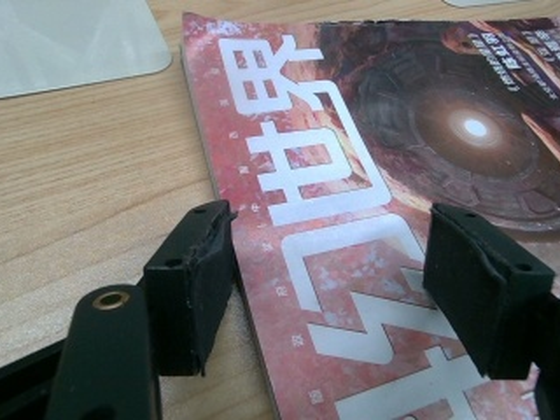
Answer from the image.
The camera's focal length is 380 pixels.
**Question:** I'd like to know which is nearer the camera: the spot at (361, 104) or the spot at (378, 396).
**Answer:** the spot at (378, 396)

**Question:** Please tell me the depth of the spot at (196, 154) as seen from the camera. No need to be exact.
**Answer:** 13 centimeters

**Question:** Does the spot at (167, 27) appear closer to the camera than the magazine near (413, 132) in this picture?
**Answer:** no

